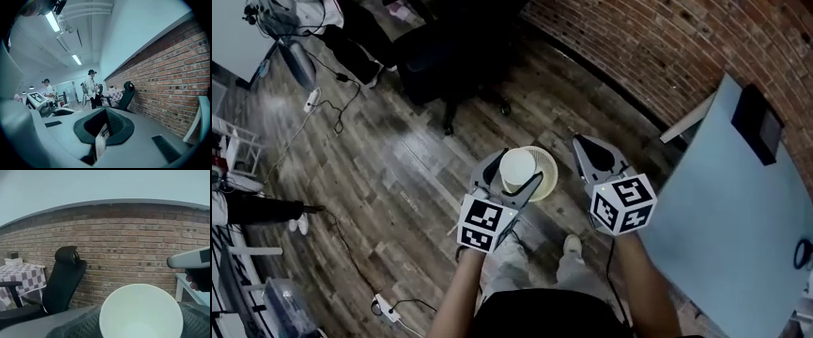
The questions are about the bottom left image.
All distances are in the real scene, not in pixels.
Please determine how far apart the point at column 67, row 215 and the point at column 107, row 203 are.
51.2 centimetres
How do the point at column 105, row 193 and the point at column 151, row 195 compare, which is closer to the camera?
The point at column 151, row 195
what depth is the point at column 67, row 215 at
116.1 centimetres
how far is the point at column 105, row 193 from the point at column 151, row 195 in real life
40.3 centimetres
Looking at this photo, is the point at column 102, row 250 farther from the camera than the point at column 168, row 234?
Yep
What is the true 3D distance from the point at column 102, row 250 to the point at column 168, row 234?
66.4 centimetres
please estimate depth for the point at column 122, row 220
93.7 centimetres
